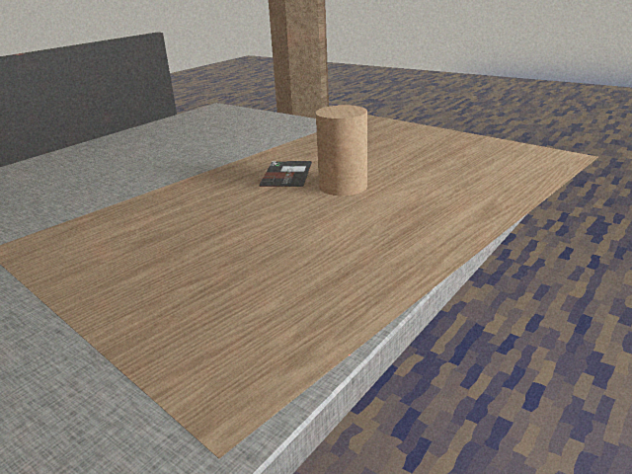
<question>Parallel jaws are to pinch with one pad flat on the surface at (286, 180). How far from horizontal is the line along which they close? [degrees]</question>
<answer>90</answer>
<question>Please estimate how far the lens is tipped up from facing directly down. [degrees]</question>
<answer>62</answer>
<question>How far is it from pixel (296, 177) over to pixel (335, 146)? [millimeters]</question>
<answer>95</answer>
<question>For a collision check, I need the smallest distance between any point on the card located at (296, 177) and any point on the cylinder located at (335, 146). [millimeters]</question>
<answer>19</answer>
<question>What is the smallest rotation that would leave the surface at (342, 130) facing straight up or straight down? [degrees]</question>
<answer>90</answer>
